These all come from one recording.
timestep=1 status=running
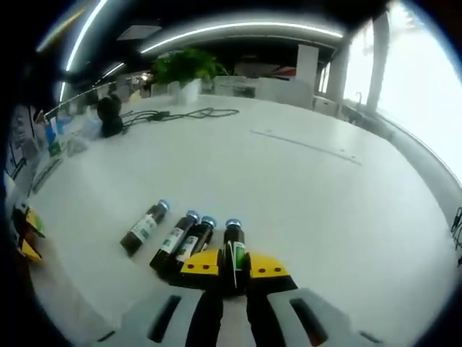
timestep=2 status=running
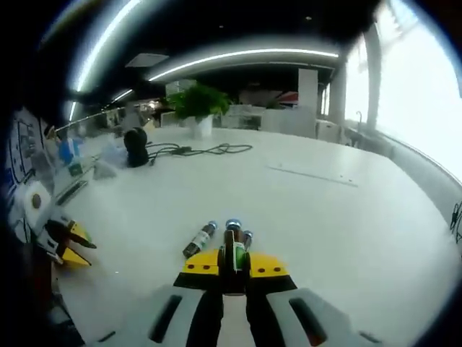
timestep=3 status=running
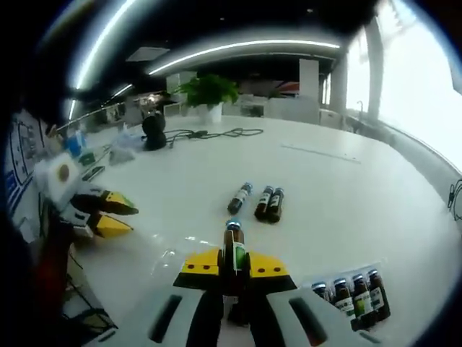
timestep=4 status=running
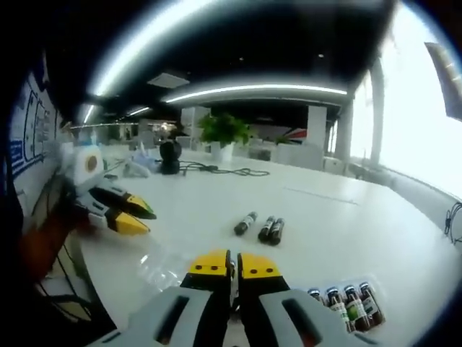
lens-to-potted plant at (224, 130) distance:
87.6 centimetres
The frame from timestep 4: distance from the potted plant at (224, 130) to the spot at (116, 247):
82.0 centimetres
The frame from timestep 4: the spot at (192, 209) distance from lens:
32.4 centimetres
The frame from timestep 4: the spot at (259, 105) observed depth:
468.8 centimetres
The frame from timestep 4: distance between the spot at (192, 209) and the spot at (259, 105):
506.7 centimetres
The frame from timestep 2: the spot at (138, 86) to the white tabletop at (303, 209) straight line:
639.4 centimetres
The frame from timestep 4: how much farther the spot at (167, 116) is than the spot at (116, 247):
460.1 centimetres
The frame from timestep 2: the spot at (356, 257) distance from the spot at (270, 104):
505.0 centimetres
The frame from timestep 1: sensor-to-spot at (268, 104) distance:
75.6 centimetres
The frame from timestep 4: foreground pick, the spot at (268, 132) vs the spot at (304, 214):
The spot at (304, 214)
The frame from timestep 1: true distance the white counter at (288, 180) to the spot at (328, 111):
264.1 centimetres
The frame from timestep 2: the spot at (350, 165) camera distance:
49.3 centimetres
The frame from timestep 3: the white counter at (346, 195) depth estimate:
24.7 centimetres
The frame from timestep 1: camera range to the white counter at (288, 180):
21.7 centimetres
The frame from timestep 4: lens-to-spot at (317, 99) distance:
373.5 centimetres
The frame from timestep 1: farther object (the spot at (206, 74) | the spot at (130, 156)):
The spot at (206, 74)
